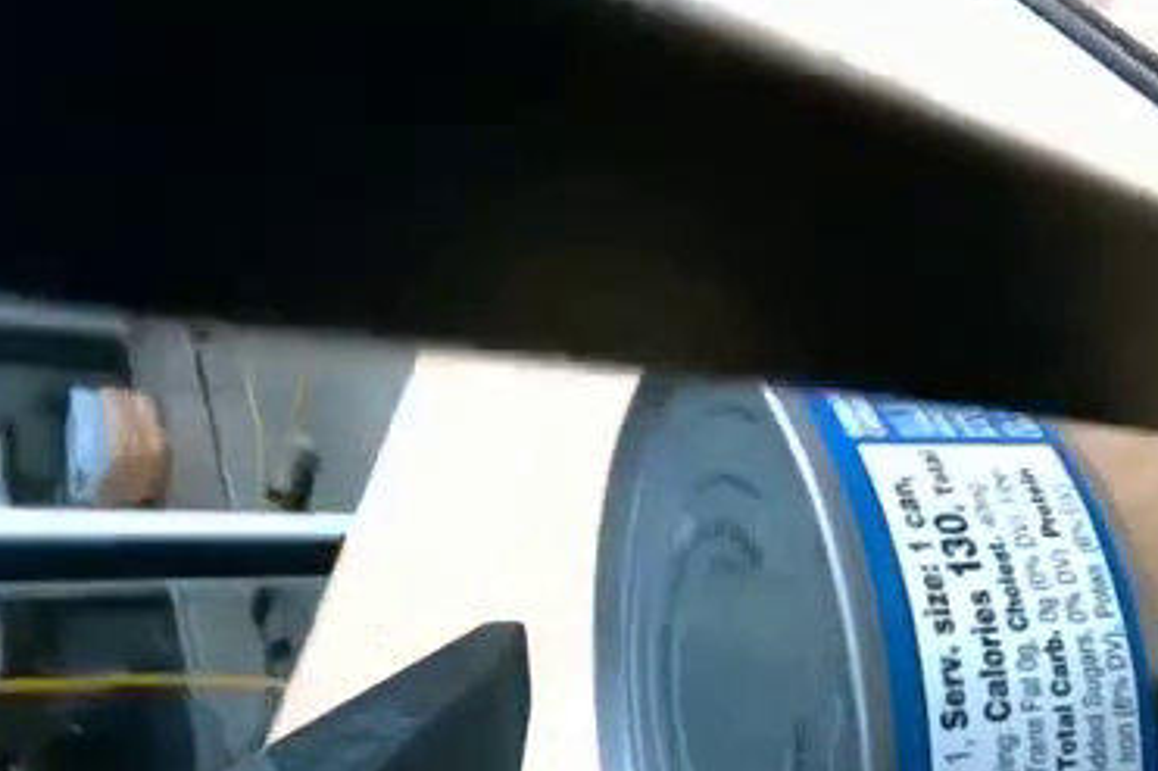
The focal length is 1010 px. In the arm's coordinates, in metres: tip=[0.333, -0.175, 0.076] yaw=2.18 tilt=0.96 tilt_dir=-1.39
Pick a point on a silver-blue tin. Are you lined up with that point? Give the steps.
Silver-blue tin: pixel (872, 703)
Spot straight below the gripper: (827, 661)
Offset right in the image ≈ 0.019 m
Offset up in the image ≈ 0.000 m
Image right, in the arm's axes = (cos(yaw), sin(yaw)) = (cos(2.18), sin(2.18)) = (-0.572, 0.820)
Image up, in the arm's axes = (-sin(yaw), cos(yaw)) = (-0.820, -0.572)
Move = offset right × image right + offset up × image up = 0.019 × (-0.572, 0.820) + 0.000 × (-0.820, -0.572) = (-0.011, 0.016) m
Target = tip + move = (0.333, -0.175) + (-0.011, 0.016) = (0.322, -0.159) m
Length of the move = √((-0.011)² + 0.016²) = 0.019 m
Lined up (within 0.02 m)? 0.019 < 0.02, so yes
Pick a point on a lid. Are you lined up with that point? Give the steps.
Lid: pixel (716, 741)
Spot straight below the gripper: (827, 661)
Offset right in the image ≈ -0.012 m
Offset up in the image ≈ -0.010 m
Image right, in the arm's axes = (cos(yaw), sin(yaw)) = (cos(2.18), sin(2.18)) = (-0.572, 0.820)
Image up, in the arm's axes = (-sin(yaw), cos(yaw)) = (-0.820, -0.572)
Move = offset right × image right + offset up × image up = -0.012 × (-0.572, 0.820) + (-0.010) × (-0.820, -0.572) = (0.015, -0.004) m
Target = tip + move = (0.333, -0.175) + (0.015, -0.004) = (0.348, -0.179) m
Length of the move = √(0.015² + (-0.004)²) = 0.016 m
Lined up (within 0.02 m)? 0.016 < 0.02, so yes
